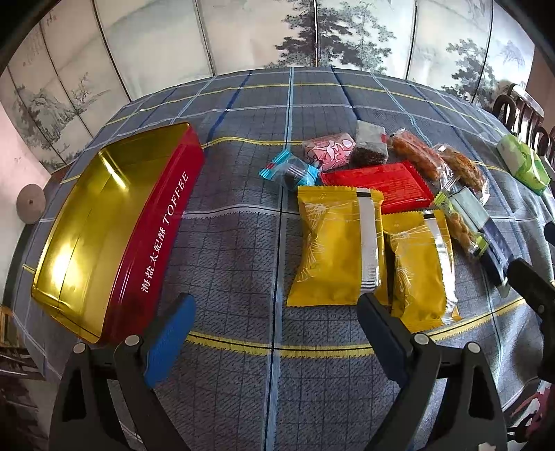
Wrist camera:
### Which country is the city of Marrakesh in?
Morocco

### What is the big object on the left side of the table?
It is an empty container with a red outside and a shiny yellow inside.

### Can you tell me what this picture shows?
A robot gripper's dark fingers reach over a striped cloth holding an assortment of small wrapped packets and an empty container that is red outside and yellow inside.

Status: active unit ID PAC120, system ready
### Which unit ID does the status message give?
PAC120

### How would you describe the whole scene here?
A table covered with a dark striped cloth holds a loose group of colourful wrapped packets on the right and an open, empty container on the left. Pale curtains with a grey tree pattern hang behind it, and dark gripper fingers poke in from the bottom and right edges.

### depth of the blue candy at x=290, y=172
The z-distance from the camera to the blue candy at x=290, y=172 is 7.0 in.

